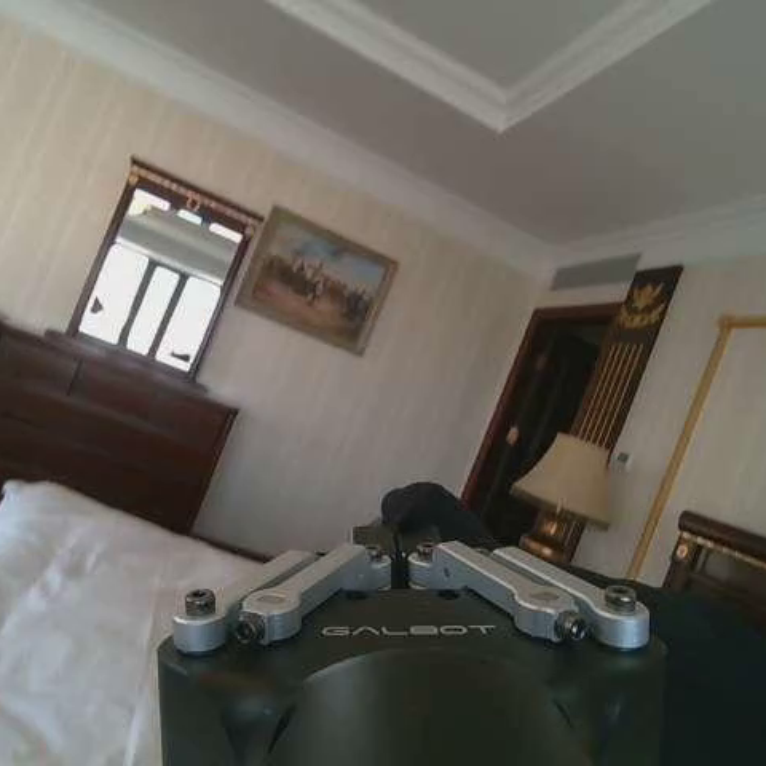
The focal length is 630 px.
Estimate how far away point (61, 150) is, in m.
3.19
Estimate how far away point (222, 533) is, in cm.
356.8
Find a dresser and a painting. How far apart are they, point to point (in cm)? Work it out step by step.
Dresser: at (59, 407), depth ≈ 285.0 cm
Painting: at (318, 283), depth ≈ 360.2 cm
Gap in the image plane ≈ 132.8 cm
Depth gap = 360.2 − 285.0 = 75.2 cm
Total distance = √(gap in the image plane² + depth gap²) = √(132.8² + 75.2²) = 152.6 cm
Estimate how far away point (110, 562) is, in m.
1.26
